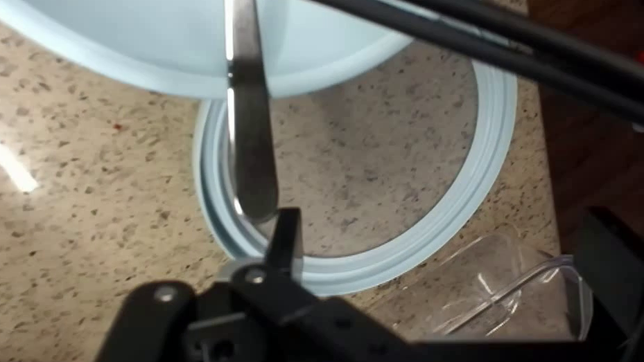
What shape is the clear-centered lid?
The lid is round.

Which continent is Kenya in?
Kenya is in Africa.

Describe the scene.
A speckled beige countertop holds a round lid with a pale blue rim and a clear center, partly covered by a pale blue container. A shiny metal utensil handle extends over them, and a clear plastic container sits near the counter's edge. Black gripper parts show along the bottom of the view.

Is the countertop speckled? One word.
Yes

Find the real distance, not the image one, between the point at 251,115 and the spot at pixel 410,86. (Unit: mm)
141

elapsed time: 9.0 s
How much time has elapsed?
9.0 seconds

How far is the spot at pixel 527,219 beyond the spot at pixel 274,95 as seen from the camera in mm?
206

